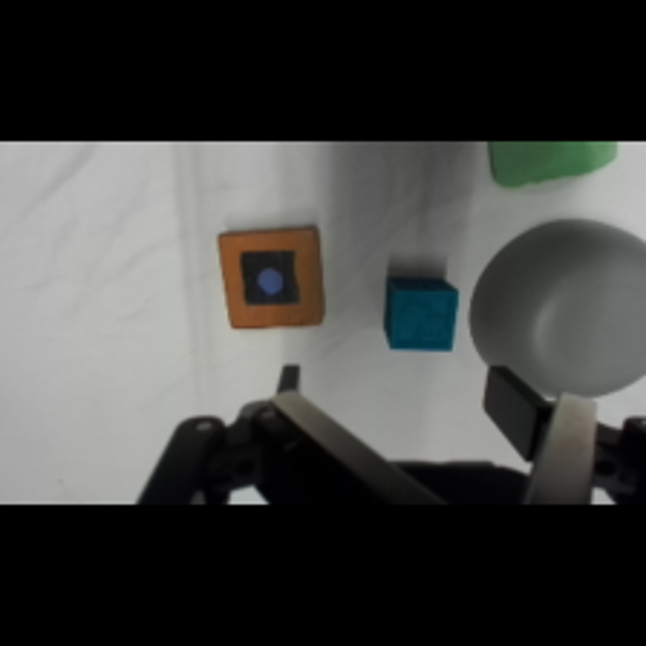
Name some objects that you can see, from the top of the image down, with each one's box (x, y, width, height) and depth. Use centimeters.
- green object: [490, 141, 127, 46], 28.7 cm
- gray bowl: [470, 222, 176, 176], 30.0 cm
- orange square block: [219, 228, 107, 101], 31.5 cm
- teal cube: [386, 277, 73, 75], 30.1 cm

